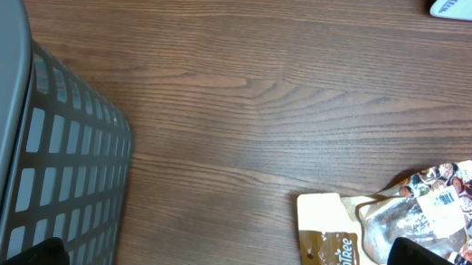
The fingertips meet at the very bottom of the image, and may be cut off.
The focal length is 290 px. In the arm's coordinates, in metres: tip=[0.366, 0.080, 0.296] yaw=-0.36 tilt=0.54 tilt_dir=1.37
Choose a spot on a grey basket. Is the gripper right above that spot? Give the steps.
Grey basket: pixel (27, 137)
Going straight down, the gripper lands at: (233, 194)
Gap right in the image ~ -0.109 m
Gap up in the image ~ 0.046 m
Image right, in the arm's axes = (cos(yaw), sin(yaw)) = (cos(-0.36), sin(-0.36)) = (0.936, -0.352)
Image up, in the arm's axes = (-sin(yaw), cos(yaw)) = (0.352, 0.936)
Move = gap right * image right + gap up * image up = -0.109 * (0.936, -0.352) + 0.046 * (0.352, 0.936) = (-0.086, 0.081) m
Target = tip + move = (0.366, 0.080) + (-0.086, 0.081) = (0.280, 0.161) m
Distance to move = sqrt((-0.086)**2 + 0.081**2) = 0.118 m
Lined up (within 0.02 m)? 0.118 >= 0.02, so no
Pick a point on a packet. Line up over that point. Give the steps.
Packet: pixel (425, 211)
Going straight down, the gripper lands at: (233, 194)
Gap right in the image ~ 0.221 m
Gap up in the image ~ -0.013 m
Image right, in the arm's axes = (cos(yaw), sin(yaw)) = (cos(-0.36), sin(-0.36)) = (0.936, -0.352)
Image up, in the arm's axes = (-sin(yaw), cos(yaw)) = (0.352, 0.936)
Move = gap right * image right + gap up * image up = 0.221 * (0.936, -0.352) + (-0.013) * (0.352, 0.936) = (0.202, -0.090) m
Target = tip + move = (0.366, 0.080) + (0.202, -0.090) = (0.568, -0.010) m
Distance to move = sqrt(0.202**2 + (-0.090)**2) = 0.221 m
Lined up to begin with (within 0.02 m)? 0.221 >= 0.02, so no
